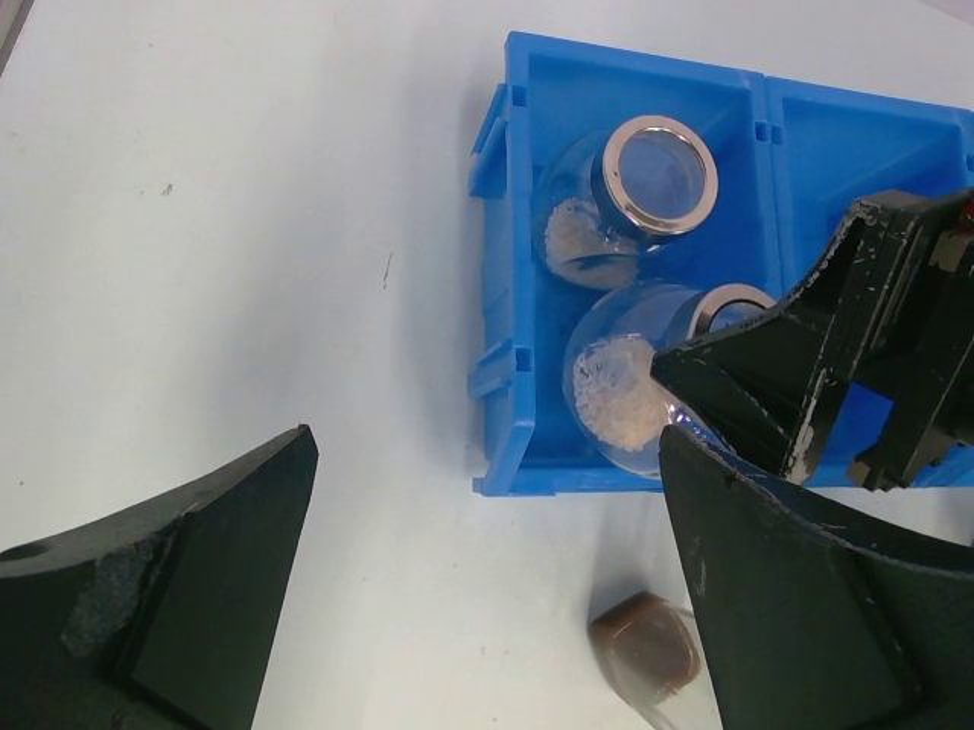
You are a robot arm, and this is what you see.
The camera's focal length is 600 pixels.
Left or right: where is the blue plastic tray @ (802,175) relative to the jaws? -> right
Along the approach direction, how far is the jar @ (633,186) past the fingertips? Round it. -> 0.19m
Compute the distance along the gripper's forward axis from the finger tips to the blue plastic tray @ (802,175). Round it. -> 0.30m
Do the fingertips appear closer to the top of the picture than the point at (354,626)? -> yes
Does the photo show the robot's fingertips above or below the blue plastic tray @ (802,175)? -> below
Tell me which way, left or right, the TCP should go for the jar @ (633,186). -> right
